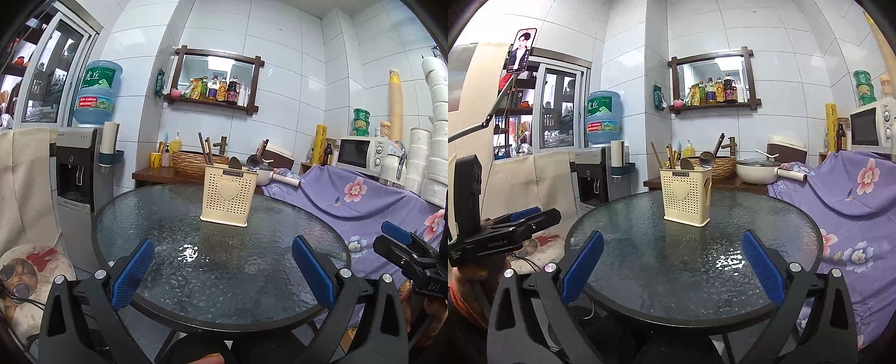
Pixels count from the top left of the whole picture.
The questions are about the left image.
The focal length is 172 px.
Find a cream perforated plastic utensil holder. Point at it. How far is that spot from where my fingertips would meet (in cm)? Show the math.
Where the fingertips would meet: pixel (223, 233), depth ≈ 13.1 cm
Cream perforated plastic utensil holder: pixel (227, 195), depth ≈ 45.6 cm
Forward = object depth − fingertip depth = 45.6 − 13.1 = 32.5 cm
Right of the fingertips ≈ 1.1 cm
Down from the fingertips ≈ -1.7 cm
Distance = √(forward² + right² + down²) = √(32.5² + 1.1² + (-1.7)²) = 32.6 cm
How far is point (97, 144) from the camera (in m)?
0.70
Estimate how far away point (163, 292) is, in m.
0.21
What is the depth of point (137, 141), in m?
0.94
